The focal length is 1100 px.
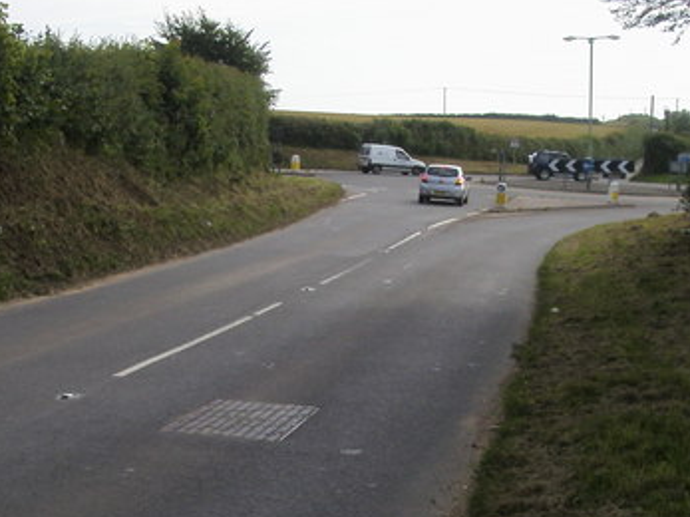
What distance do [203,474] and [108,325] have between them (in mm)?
6720

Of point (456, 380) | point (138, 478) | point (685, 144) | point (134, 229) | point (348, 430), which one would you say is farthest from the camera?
point (685, 144)

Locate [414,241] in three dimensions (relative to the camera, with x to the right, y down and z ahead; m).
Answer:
(1.69, -0.41, 27.20)

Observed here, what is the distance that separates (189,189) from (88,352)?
52.9 feet

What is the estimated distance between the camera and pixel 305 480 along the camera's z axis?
25.0 ft

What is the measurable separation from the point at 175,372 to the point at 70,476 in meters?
3.65

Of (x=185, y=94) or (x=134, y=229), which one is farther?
(x=185, y=94)

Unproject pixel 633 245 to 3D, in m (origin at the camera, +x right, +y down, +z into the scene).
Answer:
(5.44, -0.23, 21.25)

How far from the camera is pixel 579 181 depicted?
57.2 metres

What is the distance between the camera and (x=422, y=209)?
3809cm

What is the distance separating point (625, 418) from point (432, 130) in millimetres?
71186

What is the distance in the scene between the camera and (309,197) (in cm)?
3627

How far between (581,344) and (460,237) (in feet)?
54.8

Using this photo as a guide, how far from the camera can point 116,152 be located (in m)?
24.1

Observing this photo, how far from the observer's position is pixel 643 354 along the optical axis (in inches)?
424

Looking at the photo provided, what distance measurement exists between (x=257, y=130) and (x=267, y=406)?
26561mm

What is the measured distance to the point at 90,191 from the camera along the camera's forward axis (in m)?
21.7

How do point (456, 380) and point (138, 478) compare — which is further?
point (456, 380)

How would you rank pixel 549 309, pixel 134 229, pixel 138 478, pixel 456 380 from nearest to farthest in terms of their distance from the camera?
pixel 138 478, pixel 456 380, pixel 549 309, pixel 134 229

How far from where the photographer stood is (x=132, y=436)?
8.60 meters

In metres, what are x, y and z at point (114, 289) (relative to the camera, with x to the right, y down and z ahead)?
(-3.70, 0.49, 17.47)

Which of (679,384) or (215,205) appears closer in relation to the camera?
(679,384)
